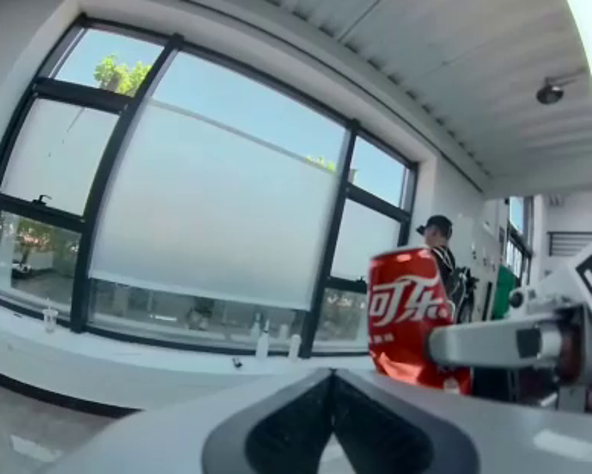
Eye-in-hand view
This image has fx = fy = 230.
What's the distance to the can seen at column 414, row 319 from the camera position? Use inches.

6 inches.

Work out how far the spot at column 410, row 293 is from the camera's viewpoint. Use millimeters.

It's 147 millimeters away.

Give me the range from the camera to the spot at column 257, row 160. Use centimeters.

Its depth is about 167 centimeters.

